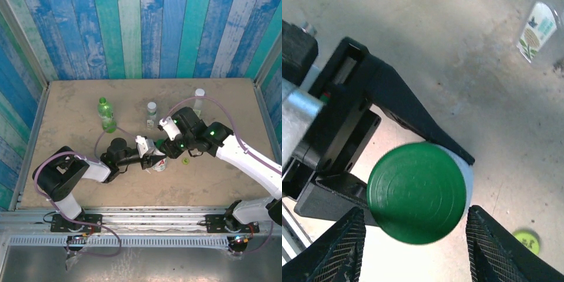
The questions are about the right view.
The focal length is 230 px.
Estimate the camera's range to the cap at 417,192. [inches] 3.6
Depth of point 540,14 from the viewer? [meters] 0.221
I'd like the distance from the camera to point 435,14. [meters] 0.320
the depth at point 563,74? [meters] 0.289
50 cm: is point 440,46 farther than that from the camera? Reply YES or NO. NO.
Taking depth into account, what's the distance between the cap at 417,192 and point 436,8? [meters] 0.309
